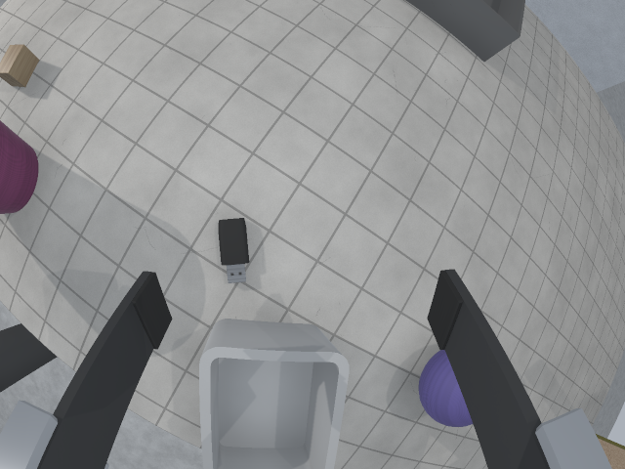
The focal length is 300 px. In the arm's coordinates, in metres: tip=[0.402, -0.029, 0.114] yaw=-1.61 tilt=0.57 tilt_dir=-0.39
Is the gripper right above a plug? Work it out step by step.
Plug: at (233, 248)
Where the gripper would land: (273, 274)
Gap right in the picture ≈ -0.027 m
Gap up in the picture ≈ 0.018 m
Picture right, in the arm's axes = (cos(yaw), sin(yaw)) = (cos(-1.61), sin(-1.61)) = (-0.039, -0.999)
Picture up, in the arm's axes = (-sin(yaw), cos(yaw)) = (0.999, -0.039)
Move = gap right × picture right + gap up × picture up = -0.027 × (-0.039, -0.999) + 0.018 × (0.999, -0.039) = (0.019, 0.026) m
Target = tip + move = (0.402, -0.029) + (0.019, 0.026) = (0.421, -0.003) m
Length of the move = √(0.019² + 0.026²) = 0.032 m
Lined up (within 0.02 m)? 0.032 ≥ 0.02, so no
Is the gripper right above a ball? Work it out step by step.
Ball: at (442, 393)
Where the gripper would land: (273, 274)
Gap right in the picture ≈ 0.106 m
Gap up in the picture ≈ -0.084 m
Picture right, in the arm's axes = (cos(yaw), sin(yaw)) = (cos(-1.61), sin(-1.61)) = (-0.039, -0.999)
Picture up, in the arm's axes = (-sin(yaw), cos(yaw)) = (0.999, -0.039)
Move = gap right × picture right + gap up × picture up = 0.106 × (-0.039, -0.999) + (-0.084) × (0.999, -0.039) = (-0.088, -0.103) m
Target = tip + move = (0.402, -0.029) + (-0.088, -0.103) = (0.314, -0.132) m
Length of the move = √((-0.088)² + (-0.103)²) = 0.135 m
Lined up (within 0.02 m)? 0.135 ≥ 0.02, so no
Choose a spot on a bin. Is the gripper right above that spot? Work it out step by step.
Bin: at (270, 396)
Where the gripper would land: (273, 274)
Gap right in the picture ≈ -0.006 m
Gap up in the picture ≈ -0.089 m
Picture right, in the arm's axes = (cos(yaw), sin(yaw)) = (cos(-1.61), sin(-1.61)) = (-0.039, -0.999)
Picture up, in the arm's axes = (-sin(yaw), cos(yaw)) = (0.999, -0.039)
Move = gap right × picture right + gap up × picture up = -0.006 × (-0.039, -0.999) + (-0.089) × (0.999, -0.039) = (-0.089, 0.009) m
Target = tip + move = (0.402, -0.029) + (-0.089, 0.009) = (0.313, -0.020) m
Length of the move = √((-0.089)² + 0.009²) = 0.089 m
Lined up (within 0.02 m)? 0.089 ≥ 0.02, so no
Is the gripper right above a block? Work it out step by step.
Block: at (21, 66)
Where the gripper would land: (273, 274)
Gap right in the picture ≈ -0.230 m
Gap up in the picture ≈ 0.171 m
Picture right, in the arm's axes = (cos(yaw), sin(yaw)) = (cos(-1.61), sin(-1.61)) = (-0.039, -0.999)
Picture up, in the arm's axes = (-sin(yaw), cos(yaw)) = (0.999, -0.039)
Move = gap right × picture right + gap up × picture up = -0.230 × (-0.039, -0.999) + 0.171 × (0.999, -0.039) = (0.180, 0.223) m
Target = tip + move = (0.402, -0.029) + (0.180, 0.223) = (0.582, 0.194) m
Length of the move = √(0.180² + 0.223²) = 0.287 m
Lined up (within 0.02 m)? 0.287 ≥ 0.02, so no
